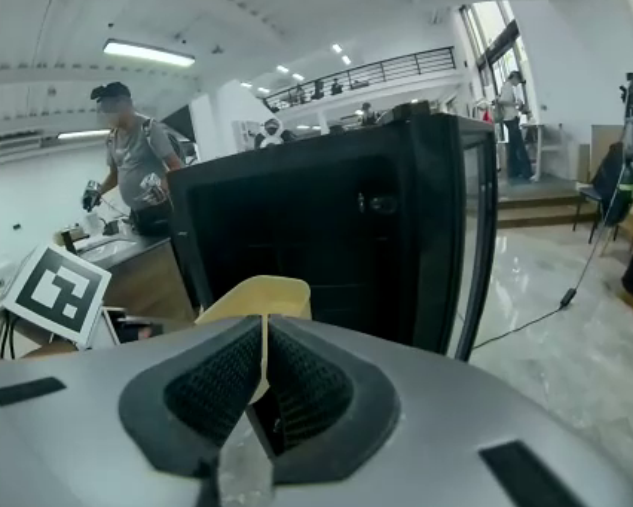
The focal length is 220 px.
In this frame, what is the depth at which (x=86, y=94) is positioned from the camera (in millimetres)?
1735

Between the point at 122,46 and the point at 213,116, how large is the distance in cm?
230.6

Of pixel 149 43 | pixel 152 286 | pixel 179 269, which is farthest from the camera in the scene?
pixel 149 43

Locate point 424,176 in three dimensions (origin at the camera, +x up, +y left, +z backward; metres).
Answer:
(0.073, -0.112, -0.216)

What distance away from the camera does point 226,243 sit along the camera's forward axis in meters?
0.385

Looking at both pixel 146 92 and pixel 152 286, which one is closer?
pixel 152 286

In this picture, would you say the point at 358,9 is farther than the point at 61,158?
No

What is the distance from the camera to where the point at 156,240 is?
1037 millimetres

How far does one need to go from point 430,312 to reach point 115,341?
319mm

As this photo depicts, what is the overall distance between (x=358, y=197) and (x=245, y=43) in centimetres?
354.0

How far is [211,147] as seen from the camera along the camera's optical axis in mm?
3572

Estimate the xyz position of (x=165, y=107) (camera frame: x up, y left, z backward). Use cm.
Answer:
(288.7, 298.0, -321.4)

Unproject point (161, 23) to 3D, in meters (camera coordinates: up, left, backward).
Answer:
(2.438, 1.562, -1.215)

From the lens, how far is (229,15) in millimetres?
1410

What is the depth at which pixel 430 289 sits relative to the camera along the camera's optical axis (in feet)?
0.865

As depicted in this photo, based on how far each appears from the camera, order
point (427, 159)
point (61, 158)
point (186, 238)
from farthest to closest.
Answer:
point (61, 158), point (186, 238), point (427, 159)

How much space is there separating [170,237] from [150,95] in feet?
12.313

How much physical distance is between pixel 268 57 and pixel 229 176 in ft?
12.587

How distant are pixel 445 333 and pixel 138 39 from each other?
3.436 meters

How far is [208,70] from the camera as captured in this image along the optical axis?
2573mm

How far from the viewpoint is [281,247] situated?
403 mm

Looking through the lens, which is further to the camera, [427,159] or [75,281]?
[427,159]

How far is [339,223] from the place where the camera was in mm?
358
